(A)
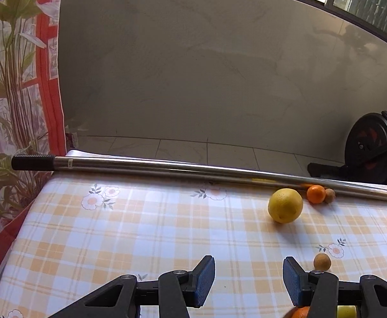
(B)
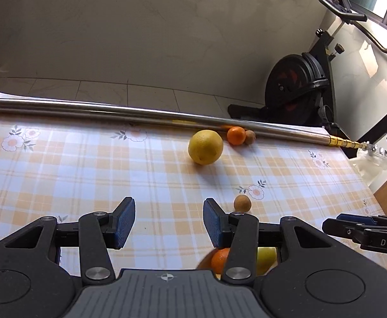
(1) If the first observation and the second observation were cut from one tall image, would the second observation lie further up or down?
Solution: Down
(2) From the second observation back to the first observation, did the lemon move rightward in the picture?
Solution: Yes
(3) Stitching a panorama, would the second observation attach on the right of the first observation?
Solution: Yes
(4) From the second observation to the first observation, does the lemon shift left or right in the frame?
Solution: Right
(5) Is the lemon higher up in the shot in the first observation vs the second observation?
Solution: No
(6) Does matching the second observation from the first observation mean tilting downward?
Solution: Yes
